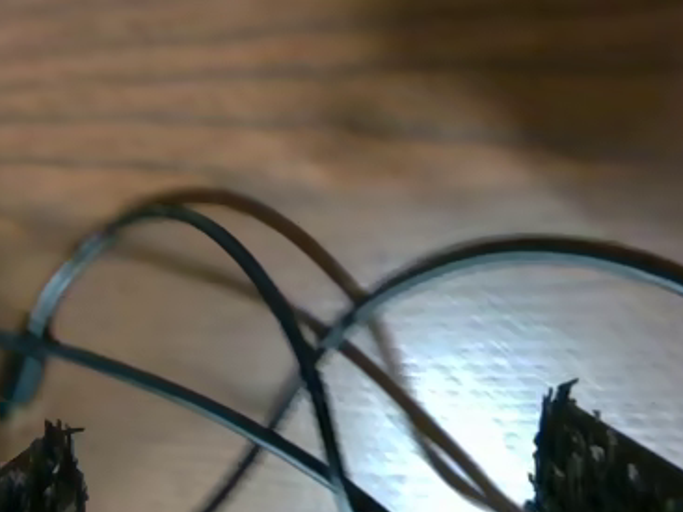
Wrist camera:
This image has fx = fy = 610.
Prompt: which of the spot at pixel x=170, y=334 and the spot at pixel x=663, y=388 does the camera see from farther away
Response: the spot at pixel x=170, y=334

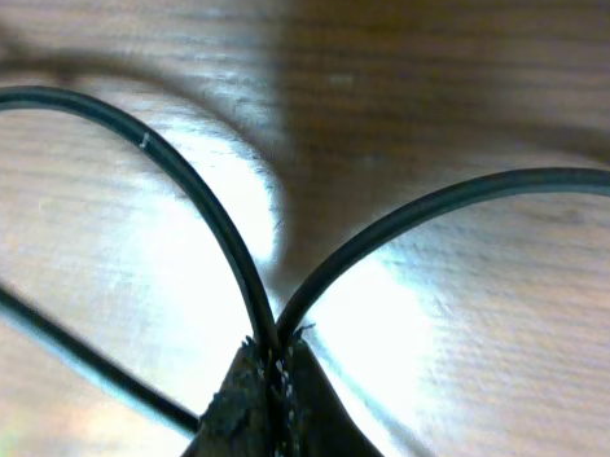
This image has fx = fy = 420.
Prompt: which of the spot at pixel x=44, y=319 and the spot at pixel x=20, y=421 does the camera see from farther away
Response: the spot at pixel x=20, y=421

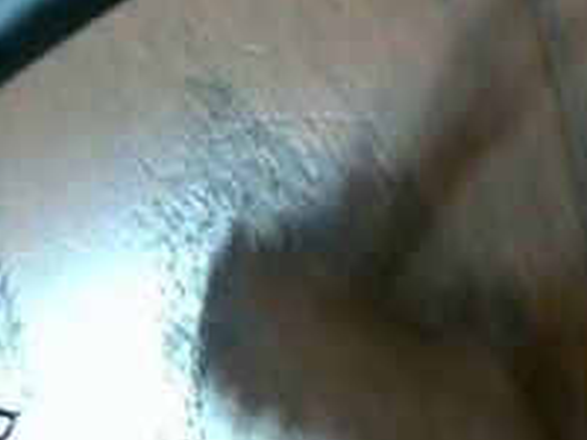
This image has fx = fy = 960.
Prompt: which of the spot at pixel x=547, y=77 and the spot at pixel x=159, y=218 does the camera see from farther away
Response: the spot at pixel x=159, y=218

